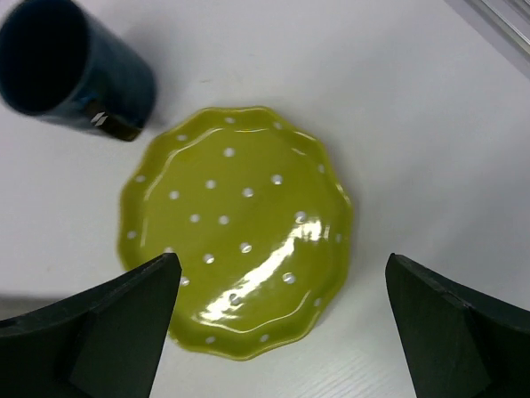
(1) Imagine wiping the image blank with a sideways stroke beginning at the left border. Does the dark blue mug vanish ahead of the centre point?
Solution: Yes
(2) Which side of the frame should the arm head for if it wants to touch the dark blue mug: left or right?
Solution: Left
